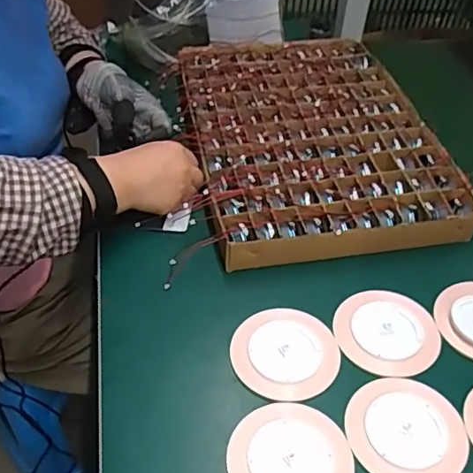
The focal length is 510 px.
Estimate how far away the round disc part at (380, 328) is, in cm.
50.2
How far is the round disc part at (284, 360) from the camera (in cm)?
48.5
